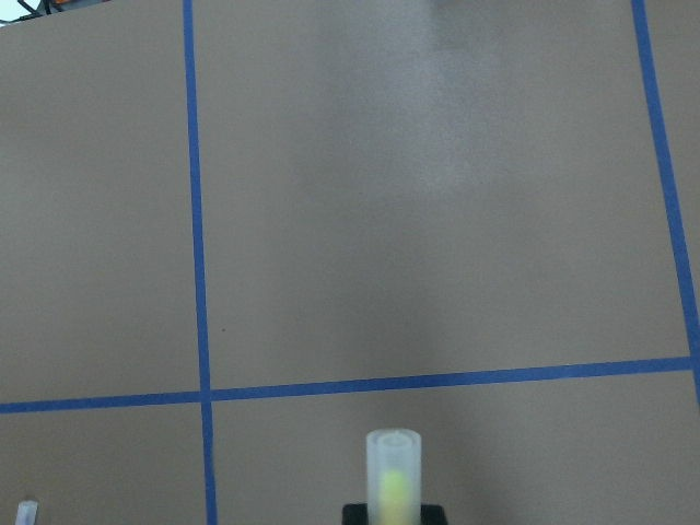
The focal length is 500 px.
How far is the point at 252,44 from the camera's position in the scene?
47.7 centimetres

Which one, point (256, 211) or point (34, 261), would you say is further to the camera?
point (34, 261)

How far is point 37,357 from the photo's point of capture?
48.8 cm

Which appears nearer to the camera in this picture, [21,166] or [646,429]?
[646,429]

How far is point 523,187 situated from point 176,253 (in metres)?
0.31

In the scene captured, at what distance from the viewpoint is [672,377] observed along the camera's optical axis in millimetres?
381

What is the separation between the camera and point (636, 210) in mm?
398

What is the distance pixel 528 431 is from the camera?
15.63 inches

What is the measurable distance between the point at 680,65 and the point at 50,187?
0.58 meters

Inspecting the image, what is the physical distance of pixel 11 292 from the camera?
19.73 inches

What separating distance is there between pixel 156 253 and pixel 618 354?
40.6 centimetres

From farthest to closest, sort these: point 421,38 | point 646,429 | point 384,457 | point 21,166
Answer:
point 21,166
point 421,38
point 646,429
point 384,457

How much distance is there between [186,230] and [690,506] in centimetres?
46.7

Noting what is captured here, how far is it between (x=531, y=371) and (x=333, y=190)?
22.3 centimetres

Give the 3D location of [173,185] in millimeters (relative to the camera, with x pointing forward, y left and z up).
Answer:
(479, 168, 71)

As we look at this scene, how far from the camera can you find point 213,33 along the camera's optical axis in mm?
486

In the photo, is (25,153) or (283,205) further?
(25,153)

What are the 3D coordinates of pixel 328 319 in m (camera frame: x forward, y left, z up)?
(0.436, 0.019, -0.051)

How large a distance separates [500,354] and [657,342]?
117mm

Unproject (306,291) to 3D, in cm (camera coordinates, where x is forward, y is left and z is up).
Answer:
(44.3, 3.8, -2.7)

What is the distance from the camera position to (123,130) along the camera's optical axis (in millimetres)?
495

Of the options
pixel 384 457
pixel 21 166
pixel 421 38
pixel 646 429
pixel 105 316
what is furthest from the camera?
pixel 21 166

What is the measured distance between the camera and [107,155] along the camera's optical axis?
0.49 metres
